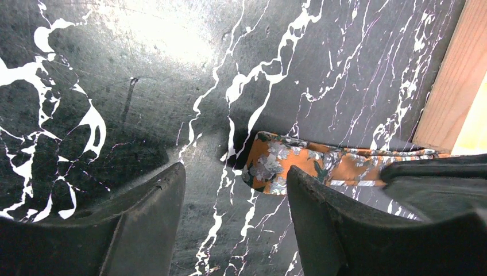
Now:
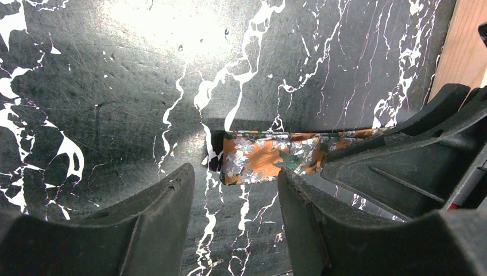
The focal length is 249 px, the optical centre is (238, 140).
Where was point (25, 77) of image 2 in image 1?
[66, 31]
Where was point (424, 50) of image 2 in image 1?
[419, 85]
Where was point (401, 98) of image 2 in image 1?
[396, 125]
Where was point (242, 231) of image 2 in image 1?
[243, 237]
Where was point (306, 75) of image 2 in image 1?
[326, 88]
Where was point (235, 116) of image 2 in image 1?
[260, 116]
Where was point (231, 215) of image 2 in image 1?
[237, 219]
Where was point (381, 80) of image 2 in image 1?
[383, 106]
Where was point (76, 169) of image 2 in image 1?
[95, 144]
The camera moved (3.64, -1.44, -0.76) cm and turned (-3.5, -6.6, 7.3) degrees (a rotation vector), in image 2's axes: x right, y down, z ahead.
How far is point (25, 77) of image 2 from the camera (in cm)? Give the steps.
Same point in image 1: (66, 31)
Lens distortion: small
Without the rotation = (66, 31) rotated by (3.5, 6.6, -7.3) degrees = (89, 41)
Shift in x = 89 − 25 = 64 px
Pixels from centre = 89 − 238 = -149 px
Depth = (focal length × move right − pixels from centre × move ahead) / shift = (249 × 3.64 − (-149) × (-0.76)) / 64 = (906.36 − 113.24) / 64 = 793.12 / 64 = 12.4 cm
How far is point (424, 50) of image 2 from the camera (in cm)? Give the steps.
Same point in image 1: (419, 85)
Lens distortion: small
Without the rotation = (419, 85) rotated by (3.5, 6.6, -7.3) degrees = (460, 35)
Shift in x = 460 − 424 = 36 px
Pixels from centre = 460 − 238 = 222 px
Depth = (focal length × move right − pixels from centre × move ahead) / shift = (249 × 3.64 − 222 × (-0.76)) / 36 = (906.36 − (-168.72)) / 36 = 1075.08 / 36 = 29.9 cm
